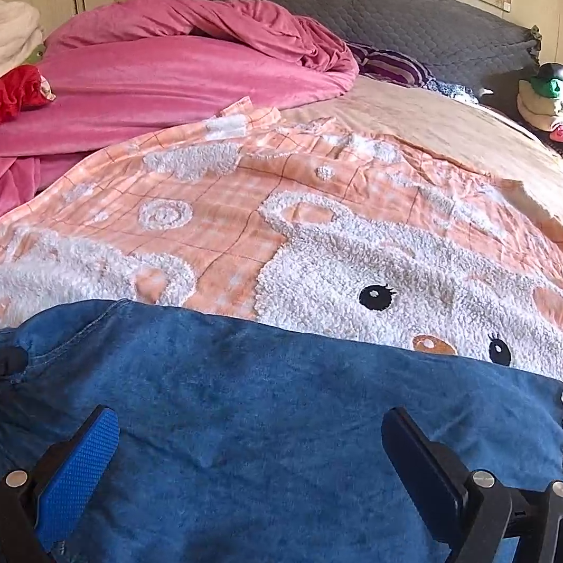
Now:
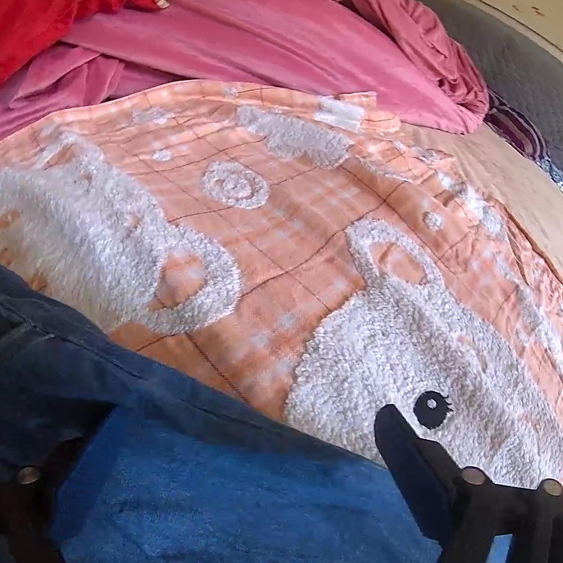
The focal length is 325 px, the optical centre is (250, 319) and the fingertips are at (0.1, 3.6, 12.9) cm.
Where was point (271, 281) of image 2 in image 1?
[215, 262]
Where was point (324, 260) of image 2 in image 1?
[249, 235]
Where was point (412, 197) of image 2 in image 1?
[300, 163]
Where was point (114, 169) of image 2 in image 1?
[71, 238]
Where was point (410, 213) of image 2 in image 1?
[304, 175]
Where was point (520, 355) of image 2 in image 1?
[443, 235]
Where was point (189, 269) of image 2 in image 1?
[154, 278]
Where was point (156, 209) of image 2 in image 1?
[114, 251]
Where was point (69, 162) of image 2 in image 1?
[33, 247]
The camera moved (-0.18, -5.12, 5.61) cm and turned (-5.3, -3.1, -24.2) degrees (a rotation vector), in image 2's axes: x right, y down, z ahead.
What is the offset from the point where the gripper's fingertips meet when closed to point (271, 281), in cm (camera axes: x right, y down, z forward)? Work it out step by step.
Same point in image 1: (215, 262)
Lens distortion: small
With the camera's turn undone = (215, 262) rotated by (5.3, 3.1, 24.2) degrees = (265, 226)
Shift in y = 226 - 281 = -55 px
Pixels from centre = 226 - 319 = -93 px
Depth = (focal length × move down - pixels from centre × move ahead) / shift = (325 × (-5.12) - (-93) × 5.61) / (-55) = (-1664 - (-521.73)) / (-55) = -1142.27 / (-55) = 20.8 cm
Right of the camera = (x - centre x) × depth / focal length = (271 - 250) × 20.8 / 325 = 1.3 cm
Down from the camera = (y - centre y) × depth / focal length = (281 - 319) × 20.8 / 325 = -2.4 cm
From the fingertips = (right, down, depth) - fingertips = (1.3, -2.4, 20.8) - (0.1, 3.6, 12.9) = (1.2, -6.0, 7.9) cm
Between the fingers? no
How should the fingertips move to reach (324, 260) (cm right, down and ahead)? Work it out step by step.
Same point in image 1: (249, 235)
Lens distortion: small
With the camera's turn undone = (249, 235) rotated by (5.3, 3.1, 24.2) degrees = (308, 214)
Shift in y = 214 - 260 = -46 px
Pixels from centre = 214 - 319 = -105 px
Depth = (focal length × move down - pixels from centre × move ahead) / shift = (325 × (-5.12) - (-105) × 5.61) / (-46) = (-1664 - (-589.05)) / (-46) = -1074.95 / (-46) = 23.4 cm
Right of the camera ≈ 5.4 cm
Down from the camera ≈ -4.4 cm
From the fingertips = (right, down, depth) - fingertips = (5.4, -4.4, 23.4) - (0.1, 3.6, 12.9) = (5.3, -8.0, 10.5) cm
Between the fingers? no
